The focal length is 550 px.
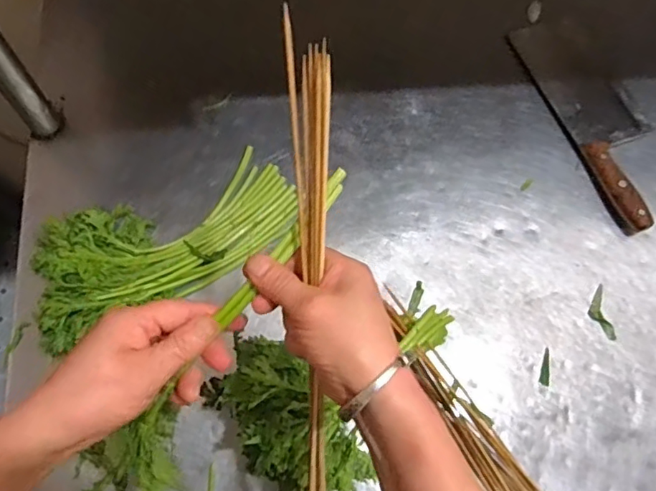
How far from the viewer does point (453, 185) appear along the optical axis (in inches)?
25.85

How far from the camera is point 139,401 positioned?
0.325 metres

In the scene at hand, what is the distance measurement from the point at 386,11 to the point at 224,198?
32.0 cm

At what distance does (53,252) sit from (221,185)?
0.663 feet

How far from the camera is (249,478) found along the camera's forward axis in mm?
542

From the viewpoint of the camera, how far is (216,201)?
0.653m

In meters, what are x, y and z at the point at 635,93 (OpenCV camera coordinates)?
(0.373, -0.184, 0.683)

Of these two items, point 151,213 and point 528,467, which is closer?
point 528,467

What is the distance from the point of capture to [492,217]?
64.3cm

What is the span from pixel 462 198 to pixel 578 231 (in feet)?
0.451

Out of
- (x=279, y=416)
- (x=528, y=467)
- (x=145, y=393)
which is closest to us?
(x=145, y=393)

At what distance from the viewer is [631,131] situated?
670 millimetres

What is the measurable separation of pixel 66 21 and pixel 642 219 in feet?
2.380

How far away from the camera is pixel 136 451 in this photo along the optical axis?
1.797 feet

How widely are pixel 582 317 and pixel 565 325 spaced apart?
0.84 inches

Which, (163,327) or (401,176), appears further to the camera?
(401,176)

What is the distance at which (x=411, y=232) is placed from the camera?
0.639 meters

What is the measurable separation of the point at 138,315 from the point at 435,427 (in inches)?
7.48

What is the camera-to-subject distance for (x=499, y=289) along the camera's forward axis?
0.616 meters

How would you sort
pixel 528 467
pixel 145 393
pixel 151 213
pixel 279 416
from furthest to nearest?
1. pixel 151 213
2. pixel 528 467
3. pixel 279 416
4. pixel 145 393

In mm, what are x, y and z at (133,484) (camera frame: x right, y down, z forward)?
(-196, 241, 537)

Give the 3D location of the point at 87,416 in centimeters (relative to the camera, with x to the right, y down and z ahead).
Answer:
(-13.9, 9.9, 30.8)

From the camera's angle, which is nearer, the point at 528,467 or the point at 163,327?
the point at 163,327
